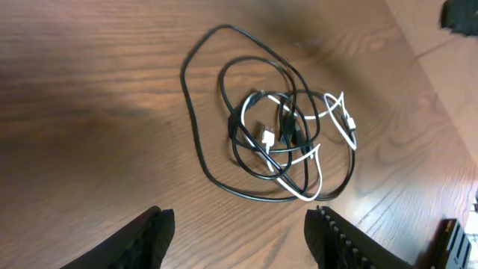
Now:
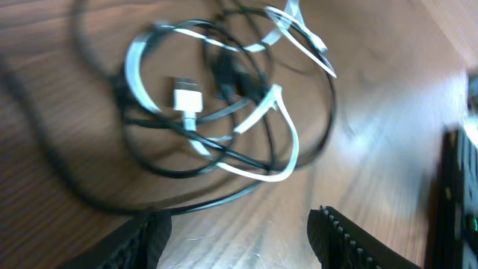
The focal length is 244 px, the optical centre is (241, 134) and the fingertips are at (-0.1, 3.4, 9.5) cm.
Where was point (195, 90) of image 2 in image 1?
[271, 133]
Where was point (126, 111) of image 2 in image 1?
[234, 134]
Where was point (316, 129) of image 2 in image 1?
[335, 181]
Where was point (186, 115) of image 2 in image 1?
[267, 146]
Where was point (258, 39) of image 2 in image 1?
[313, 112]
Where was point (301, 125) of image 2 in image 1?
[325, 175]
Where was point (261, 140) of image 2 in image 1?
[300, 174]
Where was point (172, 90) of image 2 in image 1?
[258, 129]
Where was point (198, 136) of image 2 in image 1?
[270, 158]
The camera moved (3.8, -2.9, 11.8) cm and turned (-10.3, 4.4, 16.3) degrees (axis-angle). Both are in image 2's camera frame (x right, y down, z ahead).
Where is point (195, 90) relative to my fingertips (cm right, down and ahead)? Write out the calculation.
Match in image 1: (271, 133)
Lens distortion: small
Corrected for the turn = (271, 133) rotated by (10.3, -4.4, -16.3) degrees = (245, 83)
Disparity in x = 245 − 195 = 50 px
Pixels from centre = 245 − 241 = 4 px
Depth = (focal length × move right − pixels from centre × move ahead) ÷ disparity = (244 × 3.8 − 4 × 11.8) ÷ 50 = (927.2 − 47.2) ÷ 50 = 880 ÷ 50 = 17.6 cm
Right of the camera = (x − centre x) × depth ÷ focal length = (195 − 241) × 17.6 ÷ 244 = -3.3 cm
Down from the camera = (y − centre y) × depth ÷ focal length = (90 − 134) × 17.6 ÷ 244 = -3.2 cm
Offset = (right, down, depth) − fingertips = (-3.3, -3.2, 17.6) − (-0.1, 3.4, 9.5) = (-3.2, -6.6, 8.1) cm
Between the fingers? no
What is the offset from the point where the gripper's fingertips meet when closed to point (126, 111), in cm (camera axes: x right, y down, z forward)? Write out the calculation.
Match in image 1: (234, 134)
Lens distortion: small
Corrected for the turn = (234, 134) rotated by (10.3, -4.4, -16.3) degrees = (209, 95)
Disparity in x = 209 − 126 = 83 px
Pixels from centre = 209 − 241 = -32 px
Depth = (focal length × move right − pixels from centre × move ahead) ÷ disparity = (244 × 3.8 − (-32) × 11.8) ÷ 83 = (927.2 − (-377.6)) ÷ 83 = 1304.8 ÷ 83 = 15.7 cm
Right of the camera = (x − centre x) × depth ÷ focal length = (126 − 241) × 15.7 ÷ 244 = -7.4 cm
Down from the camera = (y − centre y) × depth ÷ focal length = (111 − 134) × 15.7 ÷ 244 = -1.5 cm
Offset = (right, down, depth) − fingertips = (-7.4, -1.5, 15.7) − (-0.1, 3.4, 9.5) = (-7.3, -4.9, 6.2) cm
Between the fingers? no
